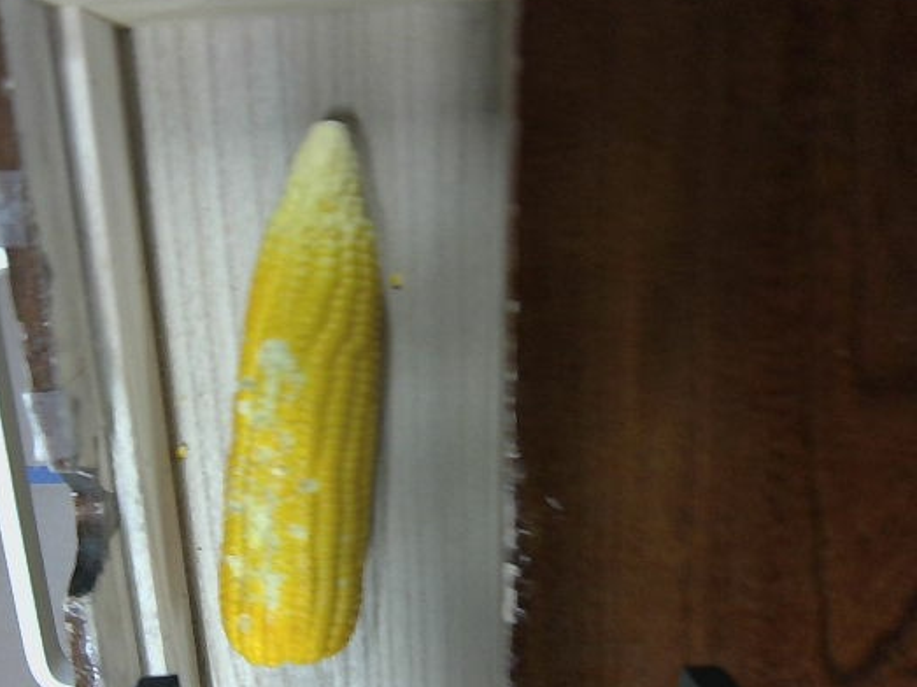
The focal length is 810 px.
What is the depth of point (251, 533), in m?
0.27
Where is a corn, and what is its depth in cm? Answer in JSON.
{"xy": [307, 402], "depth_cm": 26.2}
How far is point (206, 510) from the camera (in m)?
0.32
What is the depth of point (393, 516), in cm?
32.5
